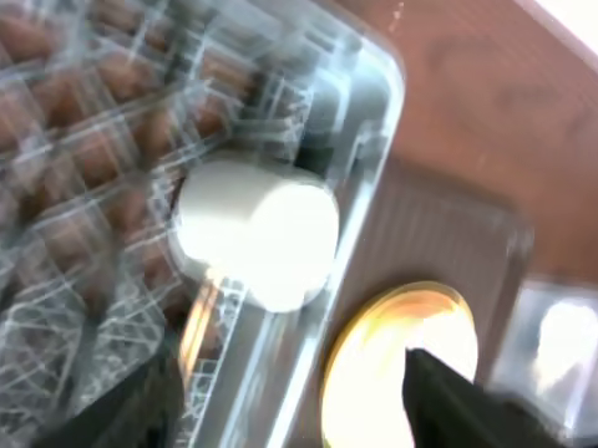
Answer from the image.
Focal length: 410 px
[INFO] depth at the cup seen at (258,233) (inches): 8
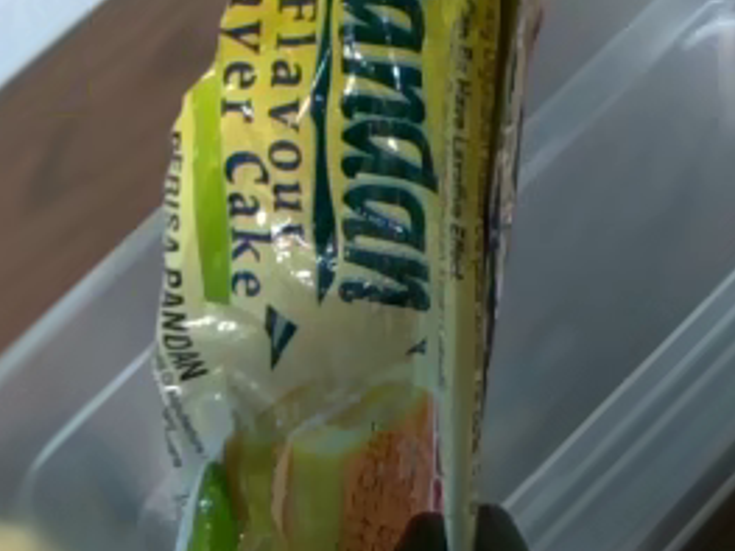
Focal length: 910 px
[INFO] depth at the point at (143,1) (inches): 19
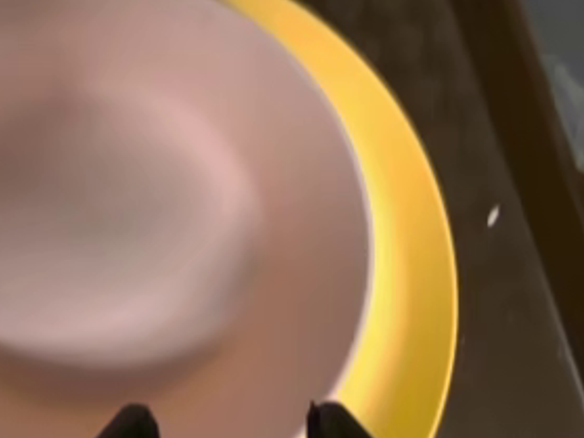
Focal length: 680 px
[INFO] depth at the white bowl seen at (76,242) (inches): 7
